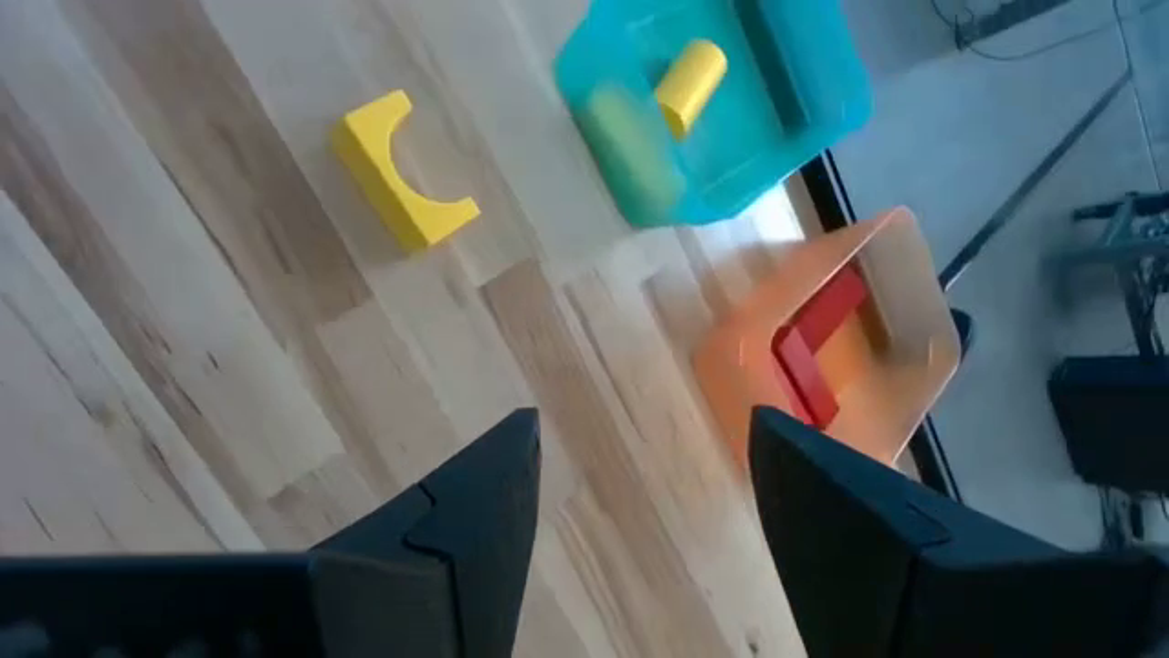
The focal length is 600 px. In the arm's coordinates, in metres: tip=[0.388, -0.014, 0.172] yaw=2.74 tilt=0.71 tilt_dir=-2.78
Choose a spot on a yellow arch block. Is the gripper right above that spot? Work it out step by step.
Yellow arch block: pixel (421, 218)
Spot straight below the gripper: (403, 412)
Gap right in the image: about -0.004 m
Gap up in the image: about 0.080 m
Image right, in the arm's axes = (cos(yaw), sin(yaw)) = (cos(2.74), sin(2.74)) = (-0.920, 0.391)
Image up, in the arm's axes = (-sin(yaw), cos(yaw)) = (-0.391, -0.920)
Move = gap right * image right + gap up * image up = -0.004 * (-0.920, 0.391) + 0.080 * (-0.391, -0.920) = (-0.028, -0.075) m
Target = tip + move = (0.388, -0.014) + (-0.028, -0.075) = (0.360, -0.089) m
Distance to move = sqrt((-0.028)^2 + (-0.075)^2) = 0.080 m
Lined up (within 0.02 m)? 0.080 >= 0.02, so no
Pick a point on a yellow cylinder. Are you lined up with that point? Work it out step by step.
Yellow cylinder: pixel (687, 84)
Spot straight below the gripper: (403, 412)
Gap right in the image: about 0.147 m
Gap up in the image: about 0.184 m
Image right, in the arm's axes = (cos(yaw), sin(yaw)) = (cos(2.74), sin(2.74)) = (-0.920, 0.391)
Image up, in the arm's axes = (-sin(yaw), cos(yaw)) = (-0.391, -0.920)
Move = gap right * image right + gap up * image up = 0.147 * (-0.920, 0.391) + 0.184 * (-0.391, -0.920) = (-0.207, -0.112) m
Target = tip + move = (0.388, -0.014) + (-0.207, -0.112) = (0.181, -0.126) m
Distance to move = sqrt((-0.207)^2 + (-0.112)^2) = 0.235 m
Lined up (within 0.02 m)? 0.235 >= 0.02, so no
